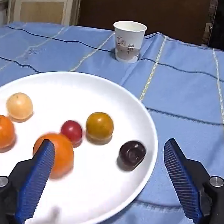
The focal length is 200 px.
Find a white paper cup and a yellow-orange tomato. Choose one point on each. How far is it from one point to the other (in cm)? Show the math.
White paper cup: pixel (129, 41), depth ≈ 41.7 cm
Yellow-orange tomato: pixel (99, 126), depth ≈ 24.4 cm
Gap in the image plane ≈ 15.9 cm
Depth gap = 41.7 − 24.4 = 17.3 cm
Straight-line distance = √(gap in the image plane² + depth gap²) = √(15.9² + 17.3²) = 23.5 cm
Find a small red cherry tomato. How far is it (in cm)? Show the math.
Location: (72, 131)
Opposite edges: (64, 122), (81, 140)
Size in the image = √((81 − 64)² + (140 − 122)²) = 25 px
True size ≈ 3.1 cm
Depth = focal length × true size ÷ size in the image = 200 × 3.1 ÷ 25 = 24.8 cm
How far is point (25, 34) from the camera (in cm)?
56.4
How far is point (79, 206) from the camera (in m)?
0.182
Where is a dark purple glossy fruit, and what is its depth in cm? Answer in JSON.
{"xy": [132, 154], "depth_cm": 21.5}
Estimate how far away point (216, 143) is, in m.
0.261
